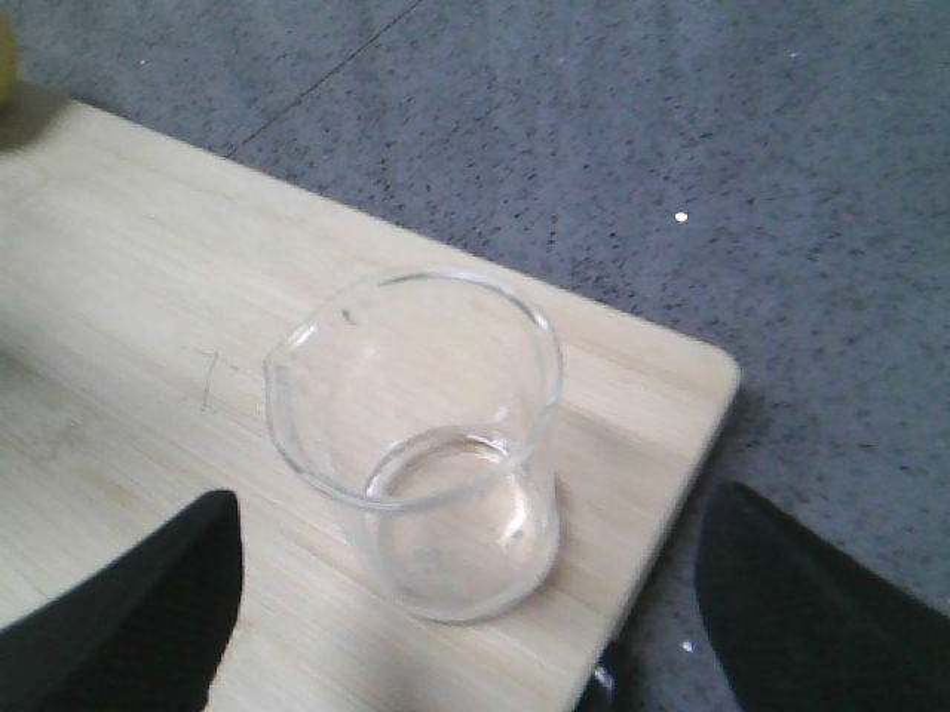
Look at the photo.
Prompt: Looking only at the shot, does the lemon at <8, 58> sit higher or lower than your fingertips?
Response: higher

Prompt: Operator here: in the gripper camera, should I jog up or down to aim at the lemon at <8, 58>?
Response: up

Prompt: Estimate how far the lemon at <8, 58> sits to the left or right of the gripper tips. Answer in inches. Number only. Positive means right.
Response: -6.9

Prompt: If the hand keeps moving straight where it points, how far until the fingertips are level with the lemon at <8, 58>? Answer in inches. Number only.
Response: 7.9

